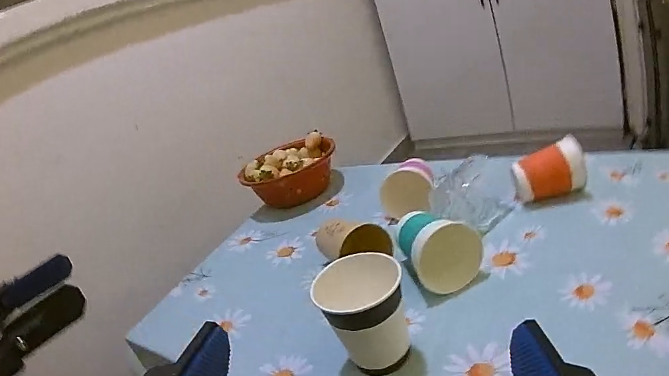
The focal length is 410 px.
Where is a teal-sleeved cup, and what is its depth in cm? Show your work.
Location: (443, 251)
Opposite edges: (426, 289), (446, 220)
Span in the image = √((446 − 426)² + (289 − 220)²) = 72 px
Physical span ≈ 7.1 cm
Distance = focal length × physical span ÷ span in the image = 410 × 7.1 ÷ 72 = 40.4 cm
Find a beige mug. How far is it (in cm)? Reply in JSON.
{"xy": [340, 237], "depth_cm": 45.0}
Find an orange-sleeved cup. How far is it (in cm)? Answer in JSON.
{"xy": [554, 171], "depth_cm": 47.1}
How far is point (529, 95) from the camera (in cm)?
157.6
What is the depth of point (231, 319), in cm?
47.1
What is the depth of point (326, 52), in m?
1.38
